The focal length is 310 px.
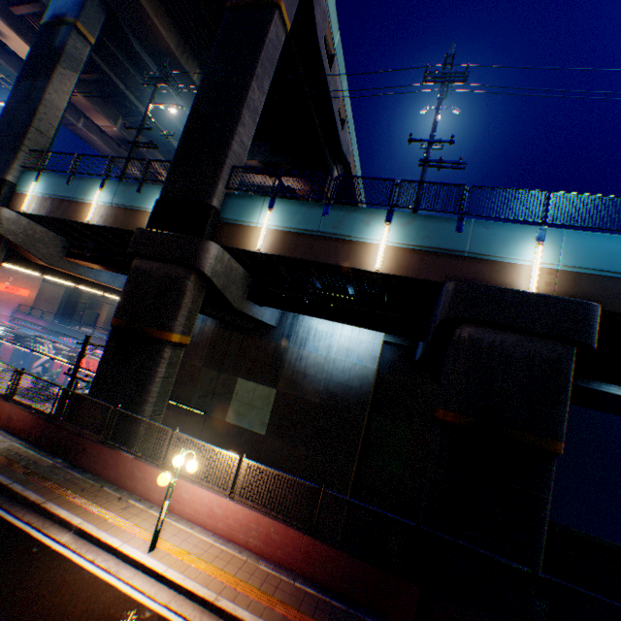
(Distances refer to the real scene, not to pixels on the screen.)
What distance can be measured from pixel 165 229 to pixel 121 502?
34.1 ft

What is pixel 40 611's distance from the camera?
227 inches

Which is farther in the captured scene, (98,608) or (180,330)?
(180,330)

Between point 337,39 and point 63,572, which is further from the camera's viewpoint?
point 337,39

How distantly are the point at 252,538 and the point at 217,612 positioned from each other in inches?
80.6

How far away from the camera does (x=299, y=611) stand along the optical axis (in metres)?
7.04

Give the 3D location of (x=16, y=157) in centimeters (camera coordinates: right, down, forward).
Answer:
(-1704, -884, 1797)

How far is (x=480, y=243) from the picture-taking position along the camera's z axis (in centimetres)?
1102

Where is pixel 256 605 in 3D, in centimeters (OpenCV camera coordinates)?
(-120, 656, 689)

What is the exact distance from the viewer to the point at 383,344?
21.9m

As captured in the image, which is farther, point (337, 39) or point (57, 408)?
point (337, 39)

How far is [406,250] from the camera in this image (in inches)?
460

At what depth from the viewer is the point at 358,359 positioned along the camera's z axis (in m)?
19.9

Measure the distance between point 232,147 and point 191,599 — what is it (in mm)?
15627

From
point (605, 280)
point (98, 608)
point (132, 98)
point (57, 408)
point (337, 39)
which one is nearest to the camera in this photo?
point (98, 608)

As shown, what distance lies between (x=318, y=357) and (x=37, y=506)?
580 inches

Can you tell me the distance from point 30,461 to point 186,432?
12247mm

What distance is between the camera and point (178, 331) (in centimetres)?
1301

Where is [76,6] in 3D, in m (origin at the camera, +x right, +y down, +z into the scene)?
(-14.66, -19.03, 19.42)

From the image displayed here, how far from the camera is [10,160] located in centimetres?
1789

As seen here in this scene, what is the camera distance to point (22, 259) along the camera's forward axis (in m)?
19.8

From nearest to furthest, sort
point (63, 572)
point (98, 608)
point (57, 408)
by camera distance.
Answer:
point (98, 608), point (63, 572), point (57, 408)

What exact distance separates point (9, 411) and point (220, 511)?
9.47 meters
